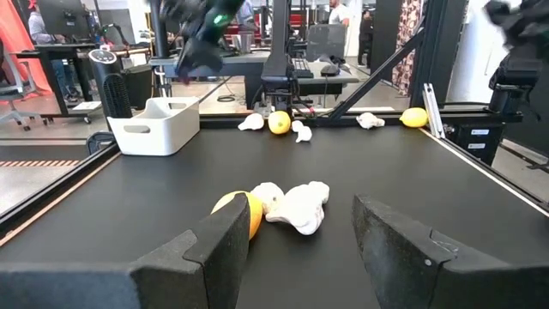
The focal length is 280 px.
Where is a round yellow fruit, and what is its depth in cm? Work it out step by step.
Pixel: (279, 118)
Endpoints: (268, 125), (290, 119)
Apparent size = sqrt((290 - 268)^2 + (125 - 119)^2) = 23 px
Actual size ≈ 5.5 cm
Depth = focal length * actual size / apparent size = 280 * 5.5 / 23 = 67.0 cm
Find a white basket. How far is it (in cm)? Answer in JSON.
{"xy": [151, 134], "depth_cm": 58.2}
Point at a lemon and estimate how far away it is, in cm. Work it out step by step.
Pixel: (414, 118)
Endpoints: (401, 117), (427, 117)
Apparent size = 427 - 401 = 26 px
Actual size ≈ 6.2 cm
Depth = focal length * actual size / apparent size = 280 * 6.2 / 26 = 66.8 cm
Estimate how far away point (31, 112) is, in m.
3.59
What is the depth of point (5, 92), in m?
3.40
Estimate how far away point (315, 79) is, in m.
1.02
